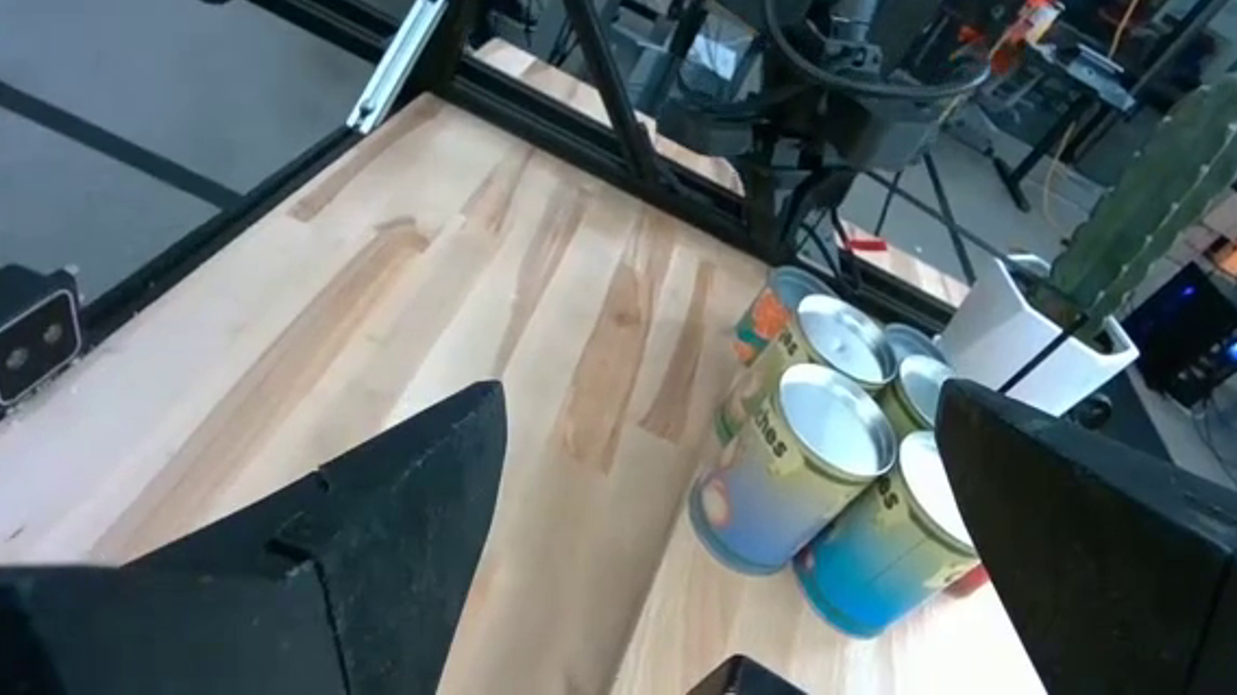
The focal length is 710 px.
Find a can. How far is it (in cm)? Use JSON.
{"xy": [811, 452], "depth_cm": 32.9}
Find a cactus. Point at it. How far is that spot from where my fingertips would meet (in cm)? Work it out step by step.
Where the fingertips would meet: pixel (740, 422), depth ≈ 10.9 cm
Cactus: pixel (1183, 171), depth ≈ 50.7 cm
Ahead = object depth − fingertip depth = 50.7 − 10.9 = 39.8 cm
Right of the fingertips ≈ 35.9 cm
Down from the fingertips ≈ -11.2 cm
Total distance = √(ahead² + right² + down²) = √(39.8² + 35.9² + (-11.2)²) = 54.8 cm
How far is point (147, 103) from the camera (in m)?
1.734
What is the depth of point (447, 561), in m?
0.085
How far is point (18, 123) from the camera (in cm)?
152.4
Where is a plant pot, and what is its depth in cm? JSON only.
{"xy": [998, 334], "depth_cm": 59.2}
